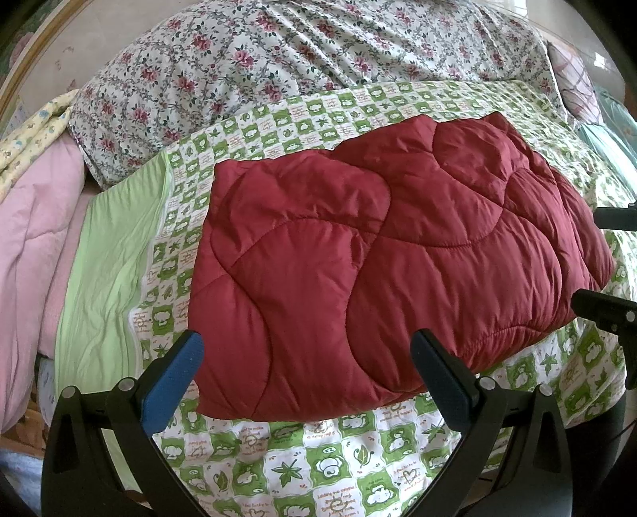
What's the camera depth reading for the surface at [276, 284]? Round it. 20 cm.
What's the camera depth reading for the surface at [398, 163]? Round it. 23 cm.
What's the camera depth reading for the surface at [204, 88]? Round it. 42 cm.
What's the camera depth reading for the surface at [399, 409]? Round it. 20 cm.
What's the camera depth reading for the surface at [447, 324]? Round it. 15 cm.
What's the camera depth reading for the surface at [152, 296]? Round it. 34 cm.
